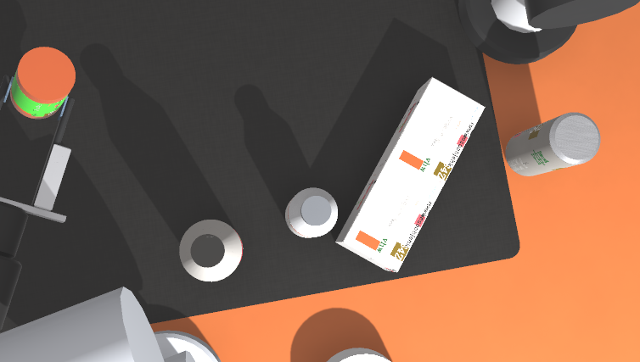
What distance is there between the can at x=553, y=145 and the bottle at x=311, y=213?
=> 9.9 inches
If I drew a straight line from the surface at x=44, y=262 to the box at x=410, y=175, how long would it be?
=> 16.3 inches
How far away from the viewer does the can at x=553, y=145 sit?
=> 28.6 inches
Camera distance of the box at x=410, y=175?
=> 30.5 inches
